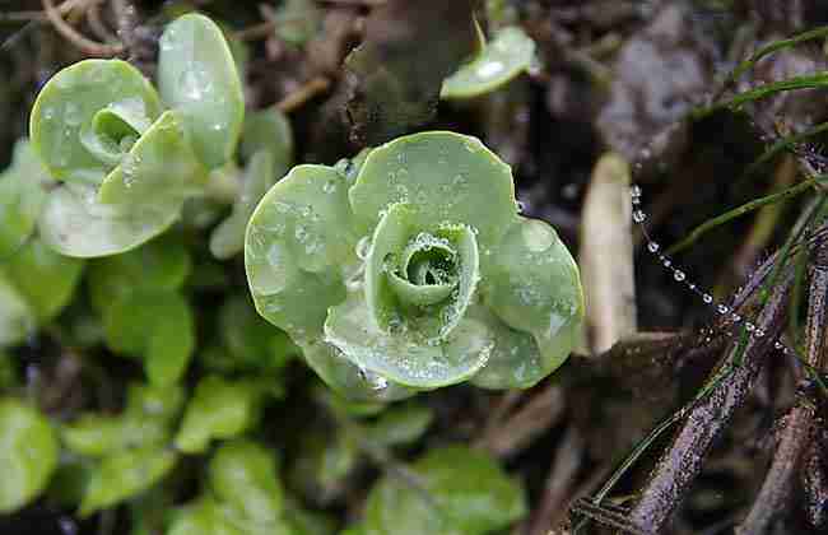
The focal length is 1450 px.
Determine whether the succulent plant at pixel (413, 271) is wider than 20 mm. Yes.
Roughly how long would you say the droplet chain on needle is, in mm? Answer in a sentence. I'd guess 30 mm.
